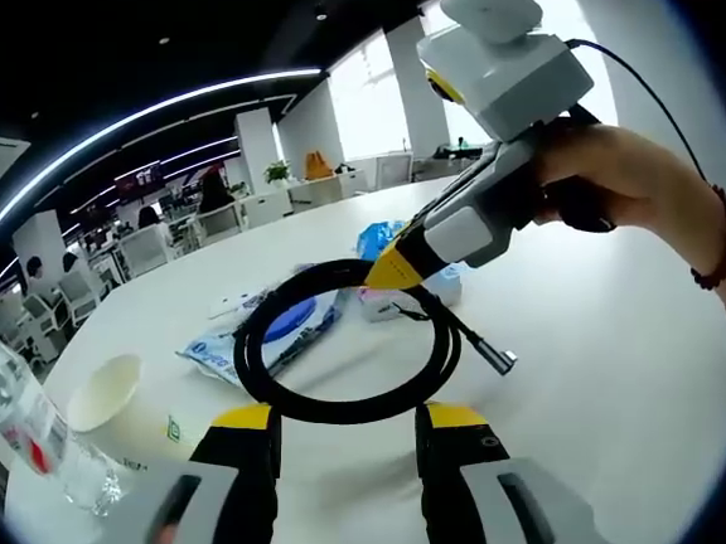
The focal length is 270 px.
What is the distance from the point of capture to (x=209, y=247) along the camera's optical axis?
0.808 meters

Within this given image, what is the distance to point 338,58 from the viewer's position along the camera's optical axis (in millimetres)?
3371

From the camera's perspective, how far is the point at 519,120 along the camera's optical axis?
0.088 m

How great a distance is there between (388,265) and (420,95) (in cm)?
320.9

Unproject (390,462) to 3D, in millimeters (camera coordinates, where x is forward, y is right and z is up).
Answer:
(125, 16, -109)

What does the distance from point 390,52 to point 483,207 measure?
3647mm

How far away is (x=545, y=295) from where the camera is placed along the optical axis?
238 mm

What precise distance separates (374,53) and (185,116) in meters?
3.488

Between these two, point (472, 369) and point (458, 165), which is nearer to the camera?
point (472, 369)

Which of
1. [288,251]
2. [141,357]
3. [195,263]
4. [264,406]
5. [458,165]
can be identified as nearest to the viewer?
[264,406]

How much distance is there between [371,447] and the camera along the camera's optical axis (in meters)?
0.137

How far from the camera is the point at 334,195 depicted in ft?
10.498

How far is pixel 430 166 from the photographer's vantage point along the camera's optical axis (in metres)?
2.263

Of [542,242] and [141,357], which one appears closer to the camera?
[141,357]

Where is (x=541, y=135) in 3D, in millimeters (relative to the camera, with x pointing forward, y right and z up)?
(87, 79, 61)

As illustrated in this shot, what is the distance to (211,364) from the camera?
0.201m

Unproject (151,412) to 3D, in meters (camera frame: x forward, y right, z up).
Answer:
(0.170, -0.202, -0.133)

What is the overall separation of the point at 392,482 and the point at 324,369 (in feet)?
0.369

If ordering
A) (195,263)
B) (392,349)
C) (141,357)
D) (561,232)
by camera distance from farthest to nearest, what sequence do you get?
1. (195,263)
2. (561,232)
3. (141,357)
4. (392,349)

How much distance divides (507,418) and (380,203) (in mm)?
764

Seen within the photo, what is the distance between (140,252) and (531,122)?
121.06 inches

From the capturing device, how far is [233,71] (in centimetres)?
280.1

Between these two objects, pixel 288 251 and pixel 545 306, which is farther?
pixel 288 251
